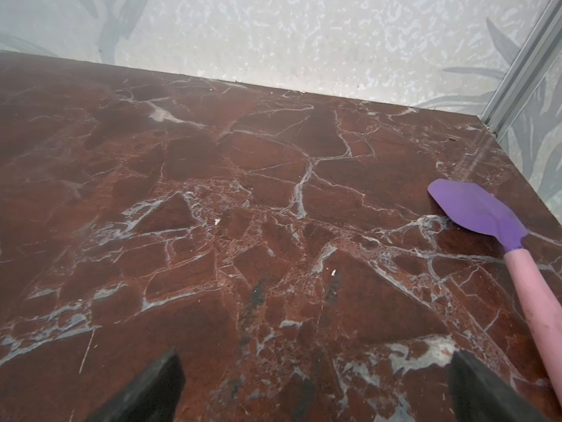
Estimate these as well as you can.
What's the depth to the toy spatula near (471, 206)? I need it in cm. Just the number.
26
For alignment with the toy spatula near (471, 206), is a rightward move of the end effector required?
Yes.
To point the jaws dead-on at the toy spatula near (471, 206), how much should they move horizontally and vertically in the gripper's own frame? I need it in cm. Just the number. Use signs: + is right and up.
(15, -3)
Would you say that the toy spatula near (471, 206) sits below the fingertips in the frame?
No.
